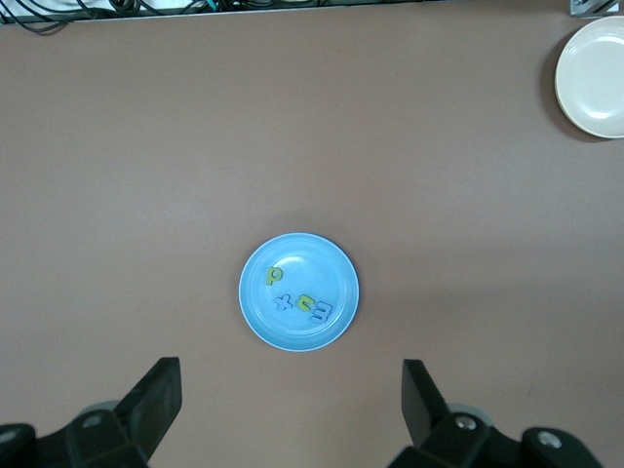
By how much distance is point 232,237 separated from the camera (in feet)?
2.127

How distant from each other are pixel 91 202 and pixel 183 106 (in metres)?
0.228

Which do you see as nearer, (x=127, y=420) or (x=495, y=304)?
(x=127, y=420)

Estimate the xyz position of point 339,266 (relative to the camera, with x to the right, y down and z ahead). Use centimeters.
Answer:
(4.2, 4.8, 64.1)

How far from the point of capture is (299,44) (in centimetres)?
64.0

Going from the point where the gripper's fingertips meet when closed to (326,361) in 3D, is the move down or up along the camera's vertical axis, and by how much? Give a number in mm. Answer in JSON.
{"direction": "down", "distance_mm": 152}

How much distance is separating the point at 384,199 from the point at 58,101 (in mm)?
582

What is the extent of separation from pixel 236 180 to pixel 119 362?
14.79 inches

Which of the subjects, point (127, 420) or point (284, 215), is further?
point (284, 215)

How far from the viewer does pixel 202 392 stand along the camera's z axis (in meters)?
0.656

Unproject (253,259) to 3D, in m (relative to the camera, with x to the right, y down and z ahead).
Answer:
(-0.103, 0.036, 0.630)

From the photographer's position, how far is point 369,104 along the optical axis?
645 mm

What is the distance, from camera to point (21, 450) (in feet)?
0.311

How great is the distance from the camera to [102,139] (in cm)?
64.1

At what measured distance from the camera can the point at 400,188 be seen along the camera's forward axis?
649 mm

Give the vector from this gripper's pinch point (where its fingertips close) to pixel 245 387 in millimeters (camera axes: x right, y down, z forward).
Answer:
(-111, 198, 492)

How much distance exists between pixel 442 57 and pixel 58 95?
65.8 cm

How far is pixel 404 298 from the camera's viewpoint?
65.4cm

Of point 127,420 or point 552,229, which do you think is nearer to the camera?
point 127,420

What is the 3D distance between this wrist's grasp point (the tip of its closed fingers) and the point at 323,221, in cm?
49.4

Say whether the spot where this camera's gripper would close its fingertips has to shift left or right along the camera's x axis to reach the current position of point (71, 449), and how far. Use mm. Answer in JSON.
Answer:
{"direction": "left", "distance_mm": 51}

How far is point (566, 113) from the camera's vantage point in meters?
0.629

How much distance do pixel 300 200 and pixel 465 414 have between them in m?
0.557

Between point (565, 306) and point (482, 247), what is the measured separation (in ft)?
0.604

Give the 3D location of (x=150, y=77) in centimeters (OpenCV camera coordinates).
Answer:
(-28.0, -27.4, 63.9)
